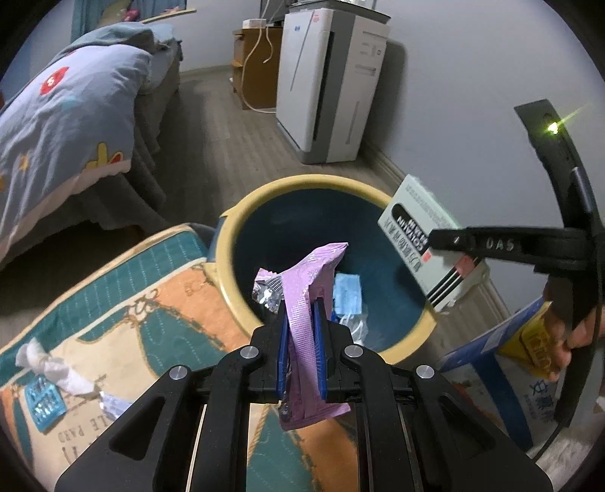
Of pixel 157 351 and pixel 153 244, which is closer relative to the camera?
pixel 157 351

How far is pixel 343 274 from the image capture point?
16.29 inches

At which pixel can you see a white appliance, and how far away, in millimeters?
(329, 83), 572 millimeters

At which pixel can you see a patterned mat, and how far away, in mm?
[114,295], 202 mm

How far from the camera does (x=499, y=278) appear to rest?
45.6cm

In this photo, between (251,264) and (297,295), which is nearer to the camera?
(297,295)

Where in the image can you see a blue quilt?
(68, 114)

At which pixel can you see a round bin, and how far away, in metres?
(242, 212), 0.258 metres

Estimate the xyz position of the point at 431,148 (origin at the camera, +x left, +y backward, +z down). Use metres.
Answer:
(-0.388, -0.579, -0.308)

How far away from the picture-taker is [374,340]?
345mm

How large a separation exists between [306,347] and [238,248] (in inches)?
6.95

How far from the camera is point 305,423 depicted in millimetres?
83

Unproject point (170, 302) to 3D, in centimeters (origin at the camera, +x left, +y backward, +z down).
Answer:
(13.8, -21.1, 5.5)

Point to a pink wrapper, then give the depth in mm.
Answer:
[306, 288], 106 mm

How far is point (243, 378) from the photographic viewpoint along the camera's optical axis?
6.2cm

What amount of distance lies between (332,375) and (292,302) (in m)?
0.042

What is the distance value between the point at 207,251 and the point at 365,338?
0.924 feet

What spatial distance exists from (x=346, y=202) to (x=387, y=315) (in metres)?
0.188

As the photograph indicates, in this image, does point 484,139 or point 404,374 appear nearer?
point 404,374

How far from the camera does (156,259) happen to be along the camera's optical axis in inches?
9.33

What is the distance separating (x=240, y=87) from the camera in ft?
3.499

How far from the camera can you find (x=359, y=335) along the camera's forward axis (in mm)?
362
